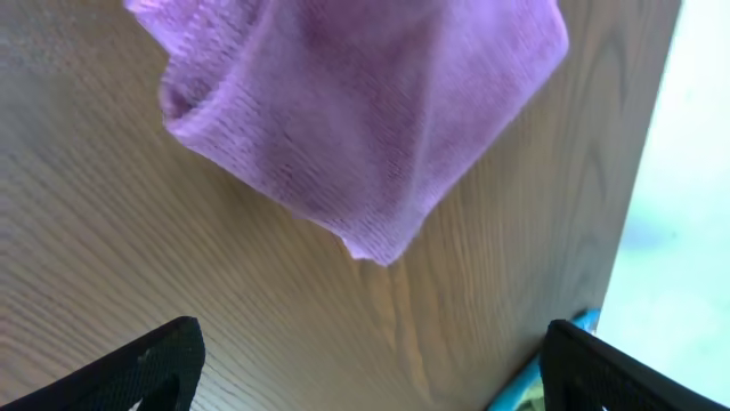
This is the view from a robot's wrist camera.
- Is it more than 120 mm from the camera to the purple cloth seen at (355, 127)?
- Yes.
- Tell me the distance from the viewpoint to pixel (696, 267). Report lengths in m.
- ~0.490 m.
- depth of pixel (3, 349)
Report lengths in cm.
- ~14.0 cm.
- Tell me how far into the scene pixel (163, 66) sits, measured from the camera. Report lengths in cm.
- ~12.7 cm.
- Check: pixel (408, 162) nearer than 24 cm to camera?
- Yes.
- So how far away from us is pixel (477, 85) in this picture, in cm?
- ~17.9 cm.
